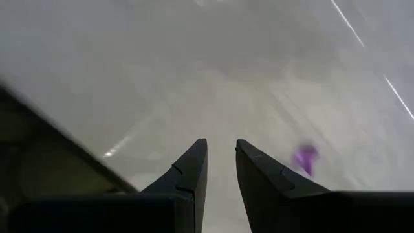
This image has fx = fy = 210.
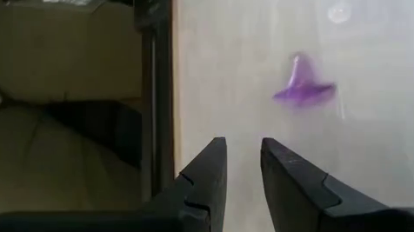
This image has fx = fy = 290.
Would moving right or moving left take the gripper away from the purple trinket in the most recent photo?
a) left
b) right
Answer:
a
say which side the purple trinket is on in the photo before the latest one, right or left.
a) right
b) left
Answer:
a
